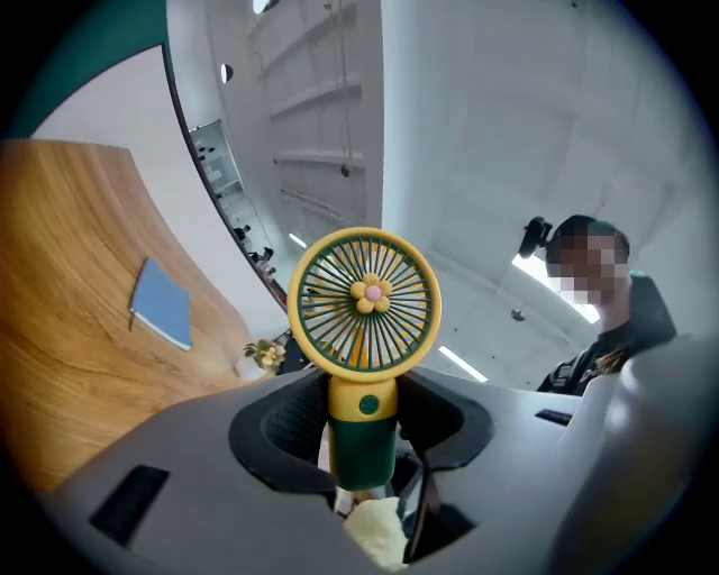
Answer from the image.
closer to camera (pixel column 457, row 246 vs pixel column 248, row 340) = Pixel column 248, row 340.
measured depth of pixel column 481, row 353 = 3.4 meters.
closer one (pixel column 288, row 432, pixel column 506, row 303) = Pixel column 288, row 432.
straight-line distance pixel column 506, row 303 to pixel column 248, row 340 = 3.6 meters.
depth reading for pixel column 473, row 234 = 2.4 meters.
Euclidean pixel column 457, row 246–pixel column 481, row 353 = 2.7 meters.
